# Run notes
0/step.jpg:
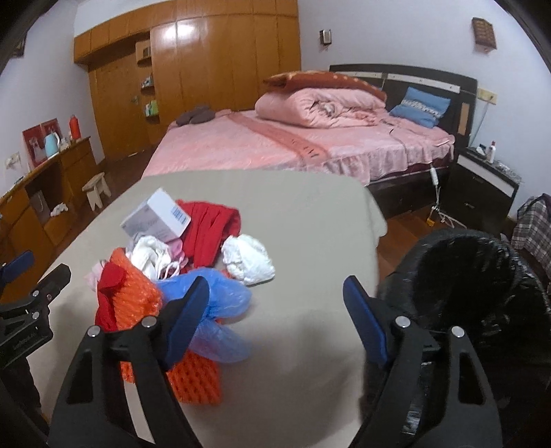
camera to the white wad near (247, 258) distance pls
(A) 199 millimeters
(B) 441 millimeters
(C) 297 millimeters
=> (A) 199 millimeters
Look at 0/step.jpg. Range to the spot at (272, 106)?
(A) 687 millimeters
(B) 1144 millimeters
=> (B) 1144 millimeters
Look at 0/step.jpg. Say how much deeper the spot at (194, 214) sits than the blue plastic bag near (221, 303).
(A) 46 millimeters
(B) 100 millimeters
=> (B) 100 millimeters
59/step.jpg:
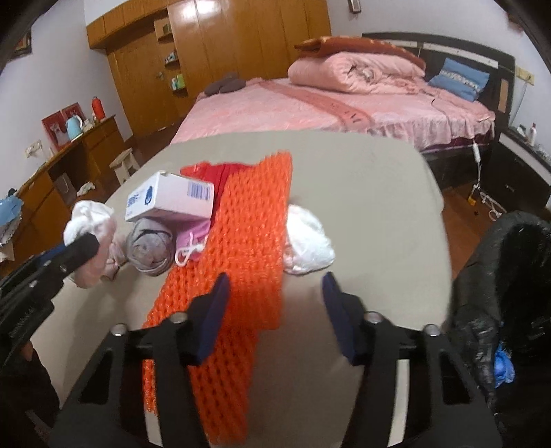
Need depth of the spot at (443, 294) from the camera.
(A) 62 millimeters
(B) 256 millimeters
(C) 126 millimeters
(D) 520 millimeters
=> (C) 126 millimeters
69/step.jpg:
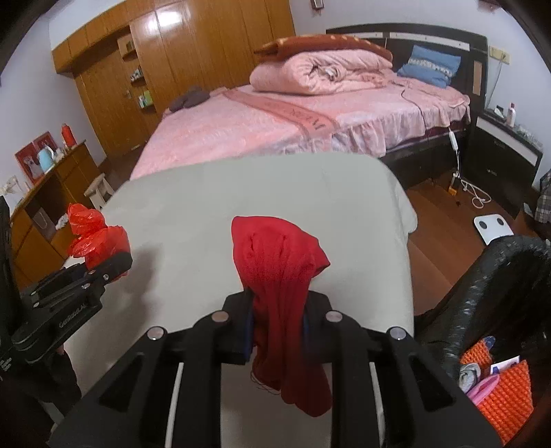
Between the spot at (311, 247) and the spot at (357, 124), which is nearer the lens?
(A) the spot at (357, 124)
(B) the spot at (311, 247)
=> (B) the spot at (311, 247)
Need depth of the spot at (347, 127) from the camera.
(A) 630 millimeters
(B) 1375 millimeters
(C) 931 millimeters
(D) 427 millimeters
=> (A) 630 millimeters
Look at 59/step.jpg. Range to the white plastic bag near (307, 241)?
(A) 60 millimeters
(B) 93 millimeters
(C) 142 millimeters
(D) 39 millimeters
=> (C) 142 millimeters
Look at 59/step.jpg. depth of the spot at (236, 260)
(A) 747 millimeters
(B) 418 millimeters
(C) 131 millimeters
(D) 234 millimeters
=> (C) 131 millimeters
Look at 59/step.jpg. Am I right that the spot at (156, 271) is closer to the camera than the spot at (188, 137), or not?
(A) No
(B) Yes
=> (B) Yes
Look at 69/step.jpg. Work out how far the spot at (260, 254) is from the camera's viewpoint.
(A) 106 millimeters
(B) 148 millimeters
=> (A) 106 millimeters
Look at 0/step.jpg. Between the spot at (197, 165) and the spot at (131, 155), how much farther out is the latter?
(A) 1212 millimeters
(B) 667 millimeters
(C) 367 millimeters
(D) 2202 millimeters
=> (D) 2202 millimeters
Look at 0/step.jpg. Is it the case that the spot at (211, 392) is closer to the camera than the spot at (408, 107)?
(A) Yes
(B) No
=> (A) Yes
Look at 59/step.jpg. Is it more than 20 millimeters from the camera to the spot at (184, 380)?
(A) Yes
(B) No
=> (A) Yes
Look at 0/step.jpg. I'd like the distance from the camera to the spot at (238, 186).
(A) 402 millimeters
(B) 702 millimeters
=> (A) 402 millimeters
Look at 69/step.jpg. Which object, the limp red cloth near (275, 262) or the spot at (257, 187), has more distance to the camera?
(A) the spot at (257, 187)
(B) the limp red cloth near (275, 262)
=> (A) the spot at (257, 187)
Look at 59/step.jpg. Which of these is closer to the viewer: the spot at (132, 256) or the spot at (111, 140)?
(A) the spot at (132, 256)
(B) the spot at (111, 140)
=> (A) the spot at (132, 256)
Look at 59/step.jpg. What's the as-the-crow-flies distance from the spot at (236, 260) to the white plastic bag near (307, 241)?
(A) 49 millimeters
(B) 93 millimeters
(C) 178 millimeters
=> (A) 49 millimeters
